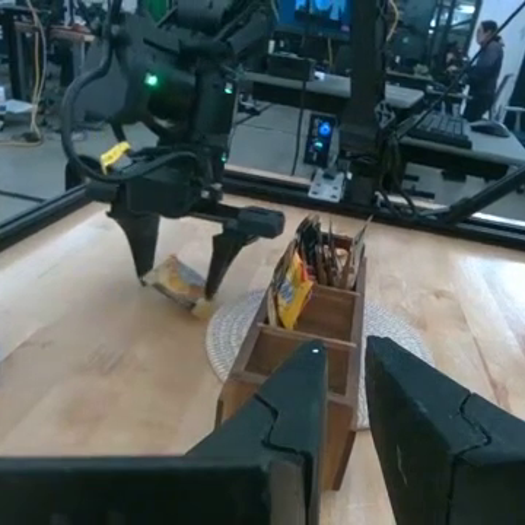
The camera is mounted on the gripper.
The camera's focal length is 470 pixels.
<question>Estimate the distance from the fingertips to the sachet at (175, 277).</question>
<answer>35.4 cm</answer>
